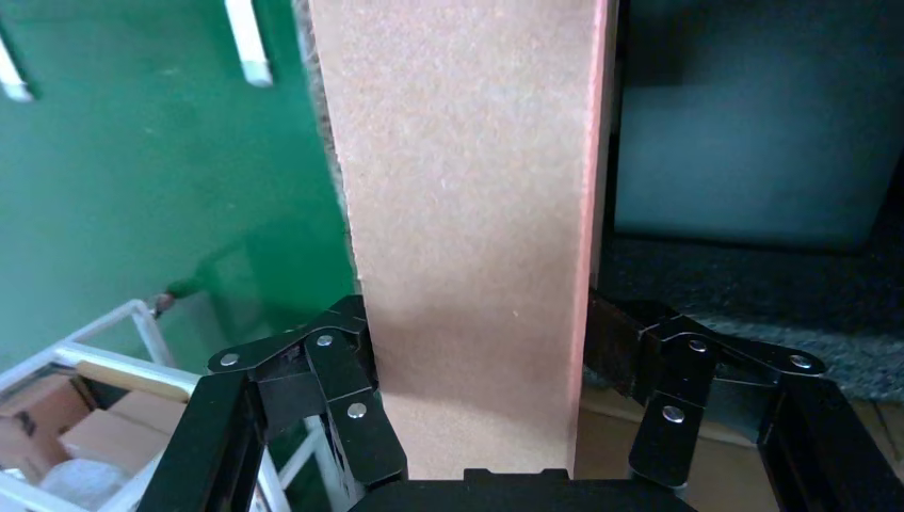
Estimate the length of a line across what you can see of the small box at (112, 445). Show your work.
True span ≈ 10.6 cm
Edge pixels: (107, 462), (121, 417)
Apparent span = √((121 − 107)² + (462 − 417)²) = 47 px
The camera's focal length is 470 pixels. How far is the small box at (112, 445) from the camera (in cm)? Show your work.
Depth = focal length × true span / apparent span = 470 × 10.6 / 47 = 106.0 cm
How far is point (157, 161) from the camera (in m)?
1.201
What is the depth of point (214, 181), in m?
1.162
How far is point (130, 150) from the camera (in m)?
1.213
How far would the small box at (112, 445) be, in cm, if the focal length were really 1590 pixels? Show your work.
Depth = focal length × true span / apparent span = 1590 × 10.6 / 47 = 358.6 cm
